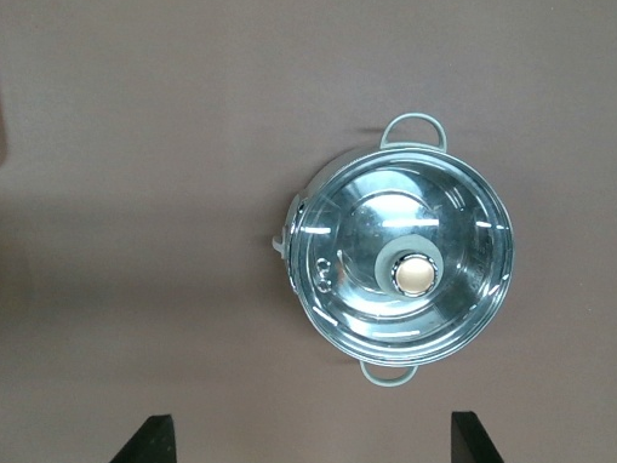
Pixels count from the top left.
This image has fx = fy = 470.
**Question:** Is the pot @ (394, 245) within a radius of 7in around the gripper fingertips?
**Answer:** No.

